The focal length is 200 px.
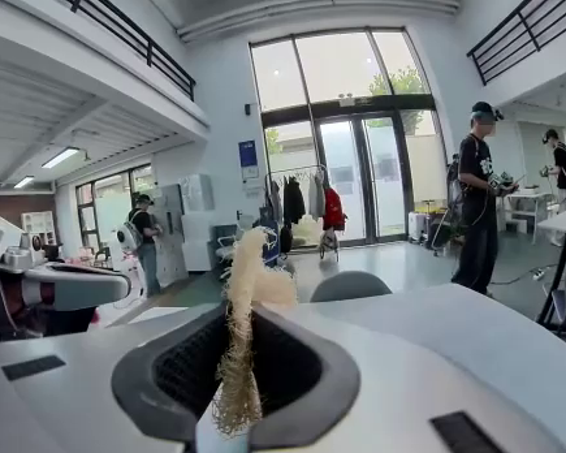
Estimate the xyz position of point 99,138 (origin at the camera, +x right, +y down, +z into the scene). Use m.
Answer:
(-3.176, -1.522, 2.283)

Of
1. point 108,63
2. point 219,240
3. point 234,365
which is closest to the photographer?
point 234,365

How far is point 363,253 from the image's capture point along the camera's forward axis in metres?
3.39

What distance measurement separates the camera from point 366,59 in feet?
10.50

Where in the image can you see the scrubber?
(242, 328)

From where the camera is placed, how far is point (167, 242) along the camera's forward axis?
124.29 inches

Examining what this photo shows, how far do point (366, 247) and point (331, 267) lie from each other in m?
1.05

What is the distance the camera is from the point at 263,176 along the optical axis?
3.37 meters

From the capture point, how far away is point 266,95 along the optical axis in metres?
3.35

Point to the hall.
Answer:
(479,197)

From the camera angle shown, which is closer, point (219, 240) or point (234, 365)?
point (234, 365)

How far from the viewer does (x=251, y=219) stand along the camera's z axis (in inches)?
118.69

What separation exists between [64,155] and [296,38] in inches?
199.21

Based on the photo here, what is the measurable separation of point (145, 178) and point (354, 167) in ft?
14.28

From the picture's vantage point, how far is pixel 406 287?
209.0 centimetres

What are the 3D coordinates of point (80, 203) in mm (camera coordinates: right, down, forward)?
(-5347, -484, 3480)

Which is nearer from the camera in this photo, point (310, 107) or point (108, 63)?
point (108, 63)

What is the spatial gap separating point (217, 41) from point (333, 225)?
4432mm

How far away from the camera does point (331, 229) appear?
3.25 metres
